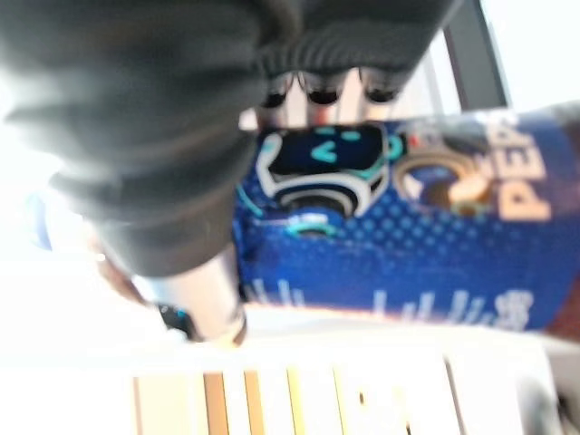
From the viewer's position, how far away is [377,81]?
94mm

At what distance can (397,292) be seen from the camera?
0.104 metres

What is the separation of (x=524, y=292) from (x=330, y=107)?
0.327 ft

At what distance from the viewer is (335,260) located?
0.102m

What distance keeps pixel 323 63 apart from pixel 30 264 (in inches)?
7.57

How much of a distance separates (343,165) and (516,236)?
63 mm

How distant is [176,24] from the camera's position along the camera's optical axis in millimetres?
38

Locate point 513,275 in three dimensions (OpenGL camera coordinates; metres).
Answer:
(0.083, -0.016, -0.101)

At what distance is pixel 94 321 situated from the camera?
175mm

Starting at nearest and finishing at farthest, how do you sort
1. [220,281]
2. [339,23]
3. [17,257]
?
[339,23]
[220,281]
[17,257]

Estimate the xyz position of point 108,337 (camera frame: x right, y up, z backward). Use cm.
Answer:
(-10.5, -6.6, -17.9)

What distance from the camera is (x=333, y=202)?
0.332 ft

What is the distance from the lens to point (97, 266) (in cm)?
10.3

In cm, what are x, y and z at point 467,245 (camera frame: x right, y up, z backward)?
(6.6, -0.5, -9.9)

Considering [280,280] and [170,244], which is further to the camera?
[280,280]

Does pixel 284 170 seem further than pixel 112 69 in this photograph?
Yes

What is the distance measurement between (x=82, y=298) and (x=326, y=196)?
0.159 meters

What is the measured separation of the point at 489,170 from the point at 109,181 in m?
0.112

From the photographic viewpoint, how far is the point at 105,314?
172mm

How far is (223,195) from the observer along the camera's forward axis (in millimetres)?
73

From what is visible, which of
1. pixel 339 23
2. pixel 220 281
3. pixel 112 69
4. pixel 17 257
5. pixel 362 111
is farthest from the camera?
pixel 17 257

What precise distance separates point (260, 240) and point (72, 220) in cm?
6.6

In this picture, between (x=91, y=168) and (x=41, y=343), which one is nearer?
(x=91, y=168)
